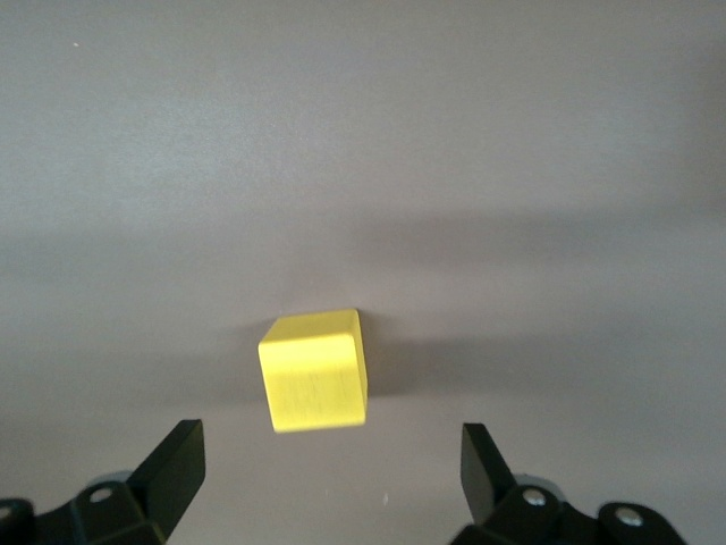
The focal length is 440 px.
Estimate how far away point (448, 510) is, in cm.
29.3
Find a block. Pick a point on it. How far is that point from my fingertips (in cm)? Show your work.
Where the fingertips would meet: at (336, 434), depth ≈ 16.4 cm
Block: at (314, 371), depth ≈ 22.6 cm
Forward = object depth − fingertip depth = 22.6 − 16.4 = 6.2 cm
Right of the fingertips ≈ -1.5 cm
Down from the fingertips ≈ -1.0 cm
Total distance = √(forward² + right² + down²) = √(6.2² + (-1.5)² + (-1.0)²) = 6.5 cm
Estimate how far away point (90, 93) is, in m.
0.248
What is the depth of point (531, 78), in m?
0.239
